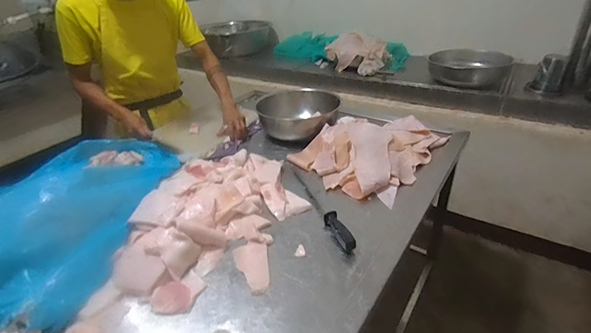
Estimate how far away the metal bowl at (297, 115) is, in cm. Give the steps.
Edge pixels: (254, 107), (339, 107)
Real size: about 33.4 cm
Apparent size = 339 - 254 = 85 px
Focal length: about 330 px
Distance from the camera = focal length * real size / apparent size = 330 * 33.4 / 85 = 129.7 cm
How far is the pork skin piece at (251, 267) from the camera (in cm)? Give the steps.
Edge pixels: (254, 242), (254, 292)
Real size: about 11.2 cm
Apparent size = 292 - 242 = 50 px
Distance from the camera = focal length * real size / apparent size = 330 * 11.2 / 50 = 73.9 cm
